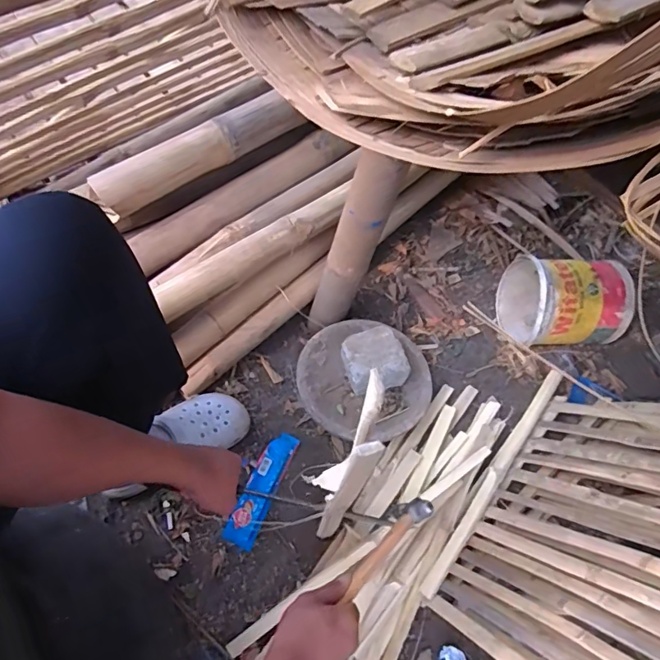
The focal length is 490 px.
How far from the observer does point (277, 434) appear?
0.900 m

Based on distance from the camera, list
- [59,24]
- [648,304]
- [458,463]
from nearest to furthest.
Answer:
1. [59,24]
2. [458,463]
3. [648,304]

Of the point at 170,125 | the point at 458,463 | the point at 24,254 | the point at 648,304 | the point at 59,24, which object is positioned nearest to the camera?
the point at 24,254

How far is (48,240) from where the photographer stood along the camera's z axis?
491 mm

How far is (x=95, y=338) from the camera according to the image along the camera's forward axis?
59.3cm

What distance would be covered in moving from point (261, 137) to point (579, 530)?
85.6 cm

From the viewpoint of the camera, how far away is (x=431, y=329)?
3.452 ft

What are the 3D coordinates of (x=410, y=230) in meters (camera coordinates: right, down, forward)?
(0.189, -0.234, 1.188)

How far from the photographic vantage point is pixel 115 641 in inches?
21.83

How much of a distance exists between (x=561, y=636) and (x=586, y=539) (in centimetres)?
14.1

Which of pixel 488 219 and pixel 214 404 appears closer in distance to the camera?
pixel 214 404

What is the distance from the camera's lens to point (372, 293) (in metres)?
1.097

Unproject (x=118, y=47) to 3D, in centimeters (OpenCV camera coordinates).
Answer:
(-30.5, -40.5, 71.9)

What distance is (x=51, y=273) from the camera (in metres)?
0.517

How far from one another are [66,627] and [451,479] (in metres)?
0.596

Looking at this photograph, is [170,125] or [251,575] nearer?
[251,575]

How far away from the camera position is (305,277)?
1007 millimetres

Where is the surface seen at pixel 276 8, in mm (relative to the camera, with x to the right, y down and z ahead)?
(-44, -259, 412)

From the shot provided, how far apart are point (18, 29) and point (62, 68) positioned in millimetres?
106

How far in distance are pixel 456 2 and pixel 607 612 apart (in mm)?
679

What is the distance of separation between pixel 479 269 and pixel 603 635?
76.4cm

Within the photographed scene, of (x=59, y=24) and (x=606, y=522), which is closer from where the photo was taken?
(x=59, y=24)

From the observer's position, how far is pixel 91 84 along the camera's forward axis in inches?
30.29
